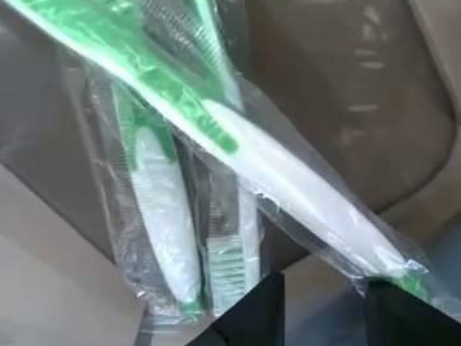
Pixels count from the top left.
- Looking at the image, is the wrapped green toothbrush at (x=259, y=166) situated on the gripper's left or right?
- left
